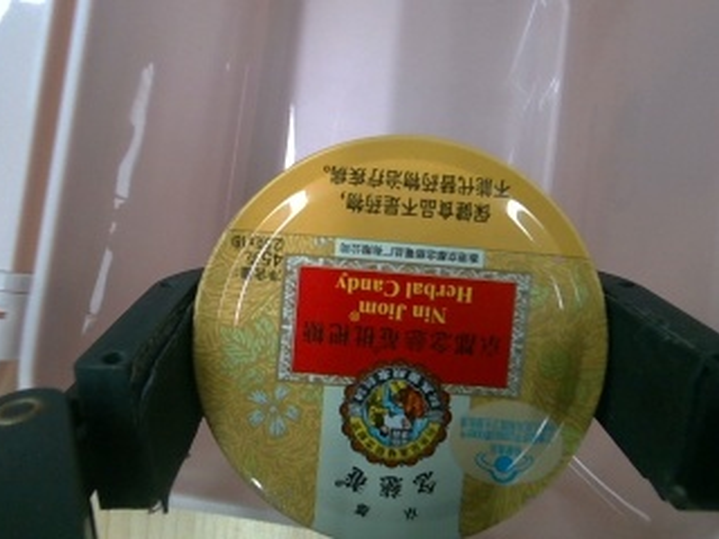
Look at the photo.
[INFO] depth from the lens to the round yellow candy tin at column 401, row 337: 7.6 centimeters
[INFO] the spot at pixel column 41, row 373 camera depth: 10.4 centimeters
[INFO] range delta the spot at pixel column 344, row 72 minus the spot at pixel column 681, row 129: 9.8 centimeters
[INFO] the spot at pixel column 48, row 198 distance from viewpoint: 10.2 centimeters
